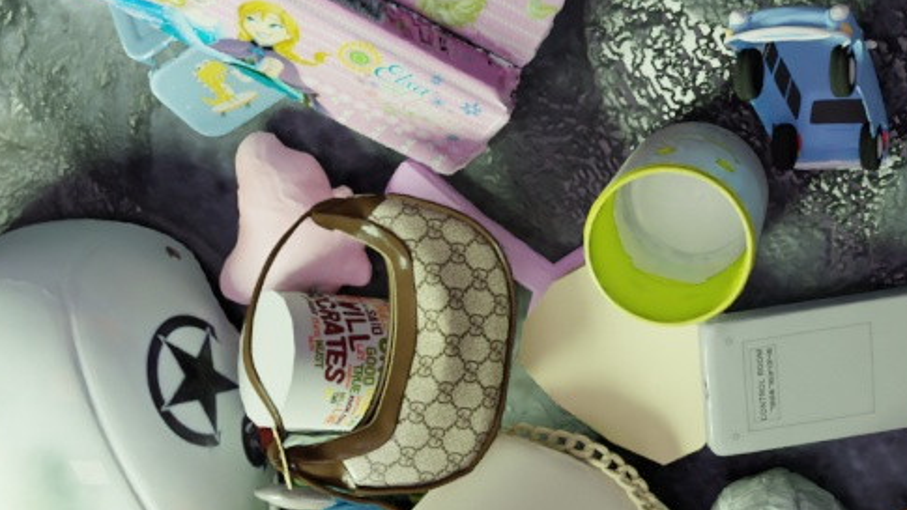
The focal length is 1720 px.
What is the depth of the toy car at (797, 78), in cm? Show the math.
Opposite edges: (807, 6), (807, 170)
Actual span ~ 7.9 cm
Apparent span = 170 - 6 = 164 px
Depth = focal length * actual span / apparent span = 1720 * 7.9 / 164 = 82.9 cm
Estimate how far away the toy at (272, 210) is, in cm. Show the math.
Opposite edges: (248, 134), (247, 303)
Actual span ~ 9.6 cm
Apparent span = sqrt((248 - 247)**2 + (303 - 134)**2) = 169 px
Depth = focal length * actual span / apparent span = 1720 * 9.6 / 169 = 97.7 cm
